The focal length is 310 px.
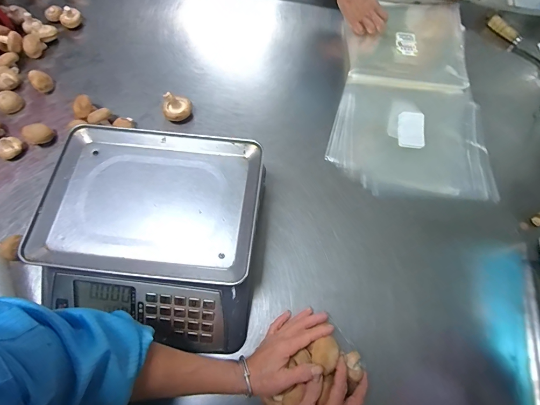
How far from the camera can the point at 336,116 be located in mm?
675

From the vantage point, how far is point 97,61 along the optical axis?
716 mm

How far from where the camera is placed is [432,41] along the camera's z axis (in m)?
0.80

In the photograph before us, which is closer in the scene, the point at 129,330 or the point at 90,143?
the point at 129,330

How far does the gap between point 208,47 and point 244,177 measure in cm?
43.2

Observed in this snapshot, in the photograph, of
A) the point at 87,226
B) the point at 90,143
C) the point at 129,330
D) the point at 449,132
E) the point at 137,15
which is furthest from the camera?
the point at 137,15

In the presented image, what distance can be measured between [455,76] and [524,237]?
375 mm

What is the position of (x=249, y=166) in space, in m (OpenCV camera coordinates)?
(-0.034, -0.059, 0.503)

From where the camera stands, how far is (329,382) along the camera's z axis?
43.7 cm

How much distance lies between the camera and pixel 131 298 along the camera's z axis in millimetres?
468

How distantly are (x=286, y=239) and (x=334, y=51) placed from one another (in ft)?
1.67

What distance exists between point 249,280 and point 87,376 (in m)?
0.29

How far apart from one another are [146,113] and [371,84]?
0.51 metres

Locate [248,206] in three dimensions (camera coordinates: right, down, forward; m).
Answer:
(-0.034, 0.005, 0.479)

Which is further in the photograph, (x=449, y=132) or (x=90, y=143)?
(x=449, y=132)

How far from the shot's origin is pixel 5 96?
64.0 cm

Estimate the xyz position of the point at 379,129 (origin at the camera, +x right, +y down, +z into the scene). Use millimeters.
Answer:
(239, -159, 666)

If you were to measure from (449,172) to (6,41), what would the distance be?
1.00 m

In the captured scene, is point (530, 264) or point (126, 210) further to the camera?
point (530, 264)

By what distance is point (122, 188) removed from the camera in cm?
49.4

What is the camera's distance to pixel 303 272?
55.8cm

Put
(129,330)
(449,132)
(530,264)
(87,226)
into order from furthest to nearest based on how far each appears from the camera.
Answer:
1. (449,132)
2. (530,264)
3. (87,226)
4. (129,330)

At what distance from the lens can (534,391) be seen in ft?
1.65
